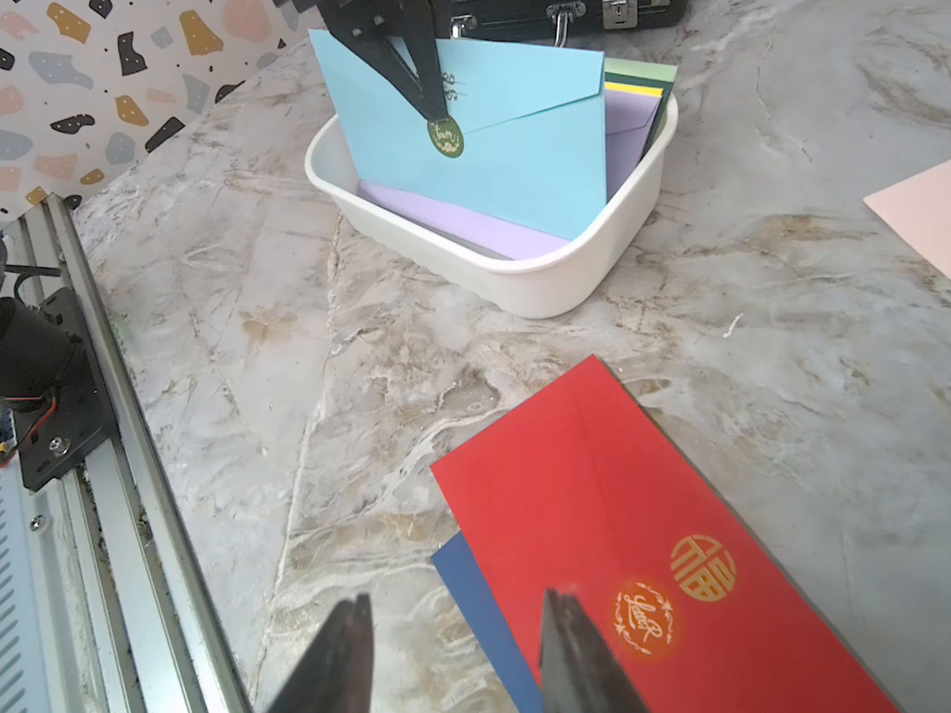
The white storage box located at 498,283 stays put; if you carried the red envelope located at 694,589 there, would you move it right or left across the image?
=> left
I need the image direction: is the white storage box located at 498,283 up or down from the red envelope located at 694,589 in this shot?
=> up
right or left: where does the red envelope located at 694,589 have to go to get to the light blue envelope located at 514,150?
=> left
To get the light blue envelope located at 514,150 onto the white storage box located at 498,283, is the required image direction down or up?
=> down
